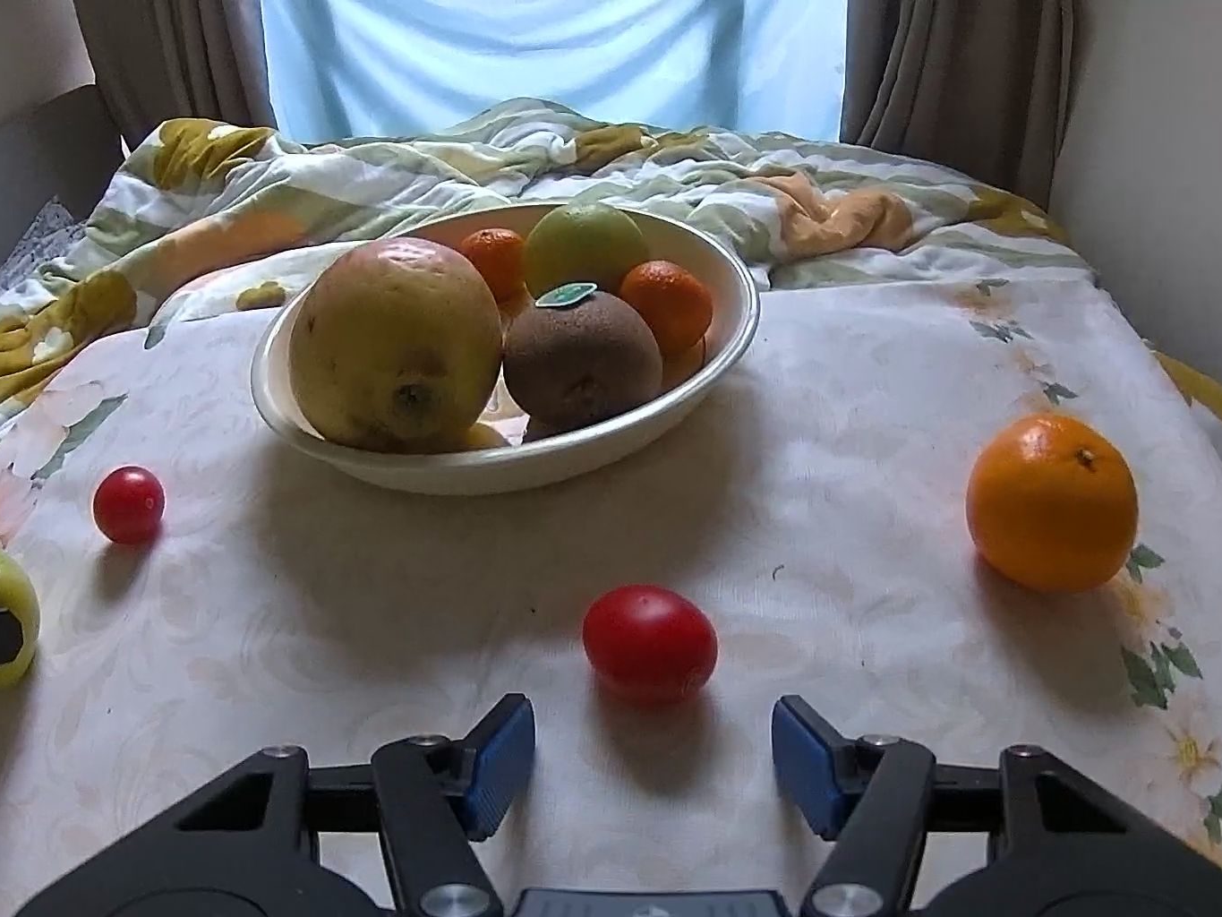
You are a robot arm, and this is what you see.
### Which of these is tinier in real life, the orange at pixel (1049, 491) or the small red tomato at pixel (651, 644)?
small red tomato

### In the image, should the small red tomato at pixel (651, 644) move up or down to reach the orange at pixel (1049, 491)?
up

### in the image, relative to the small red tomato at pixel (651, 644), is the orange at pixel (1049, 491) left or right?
right

